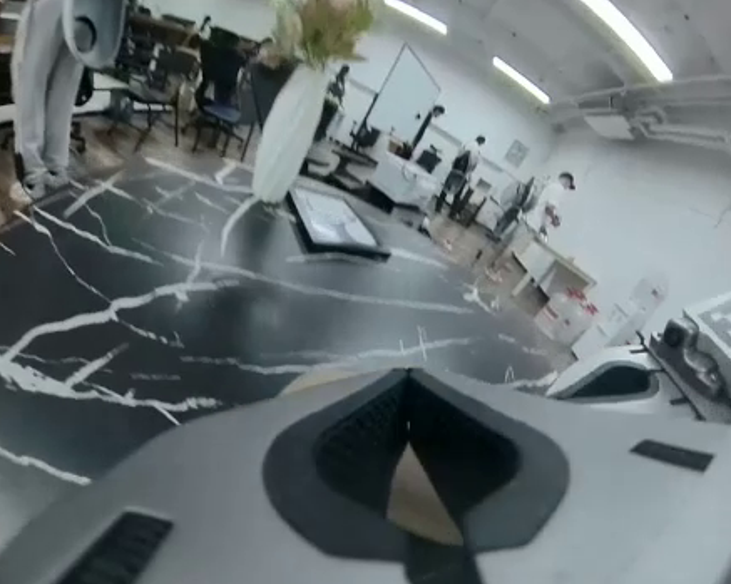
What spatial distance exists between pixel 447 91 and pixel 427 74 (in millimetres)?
2318

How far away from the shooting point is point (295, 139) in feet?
1.080

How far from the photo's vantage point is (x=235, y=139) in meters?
2.417

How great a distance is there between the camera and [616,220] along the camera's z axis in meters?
2.377

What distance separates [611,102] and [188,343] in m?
4.591

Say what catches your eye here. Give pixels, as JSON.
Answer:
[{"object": "beige case", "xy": [422, 496]}]

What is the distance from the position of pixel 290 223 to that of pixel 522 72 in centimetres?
560.5

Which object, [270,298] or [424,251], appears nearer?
[270,298]

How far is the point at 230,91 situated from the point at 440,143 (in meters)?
4.124

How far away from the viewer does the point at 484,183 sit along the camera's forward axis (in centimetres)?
438.2

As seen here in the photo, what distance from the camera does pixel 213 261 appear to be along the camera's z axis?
253mm

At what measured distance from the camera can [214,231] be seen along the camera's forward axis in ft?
0.933

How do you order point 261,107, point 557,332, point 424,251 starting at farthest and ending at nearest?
point 557,332, point 261,107, point 424,251

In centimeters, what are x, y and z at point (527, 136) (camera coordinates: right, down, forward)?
(344.0, -326.0, 403.1)

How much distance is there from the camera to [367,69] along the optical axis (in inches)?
150.96

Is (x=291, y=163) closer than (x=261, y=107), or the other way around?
(x=291, y=163)

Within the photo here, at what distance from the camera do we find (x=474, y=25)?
2604mm

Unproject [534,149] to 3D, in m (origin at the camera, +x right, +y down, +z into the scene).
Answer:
(3.662, -3.027, 4.164)
